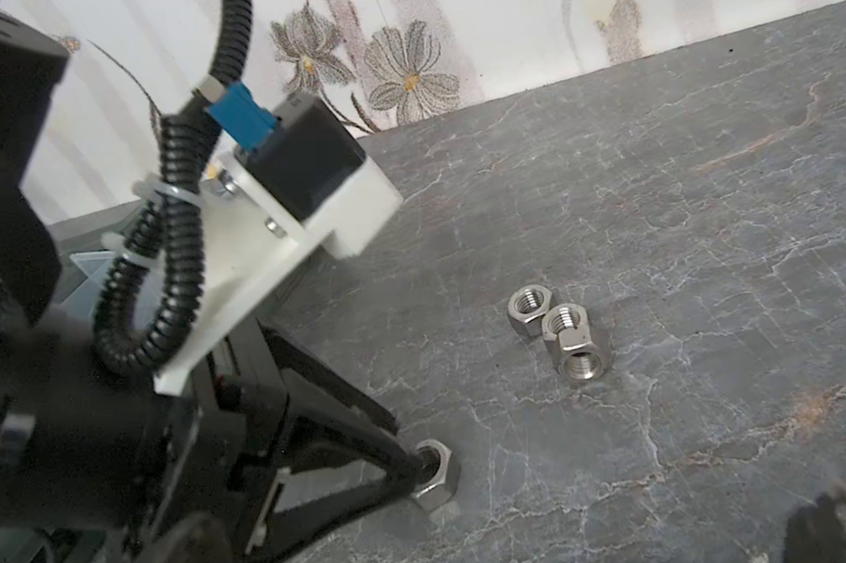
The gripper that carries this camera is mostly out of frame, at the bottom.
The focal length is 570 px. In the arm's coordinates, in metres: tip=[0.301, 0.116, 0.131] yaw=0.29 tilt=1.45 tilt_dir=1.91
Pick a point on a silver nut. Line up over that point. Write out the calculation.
Silver nut: pixel (580, 349)
Spot straight below the gripper: below the picture
Error right in the picture ~ 0.003 m
Error up in the picture ~ 0.140 m
Picture right, in the arm's axes = (cos(yaw), sin(yaw)) = (cos(0.29), sin(0.29)) = (0.958, 0.286)
Picture up, in the arm's axes = (-sin(yaw), cos(yaw)) = (-0.286, 0.958)
Move = error right * picture right + error up * picture up = 0.003 * (0.958, 0.286) + 0.140 * (-0.286, 0.958) = (-0.037, 0.135) m
Target = tip + move = (0.301, 0.116) + (-0.037, 0.135) = (0.264, 0.251) m
Length of the move = sqrt((-0.037)**2 + 0.135**2) = 0.140 m
Lined up already (within 0.02 m)? 0.140 >= 0.02, so no
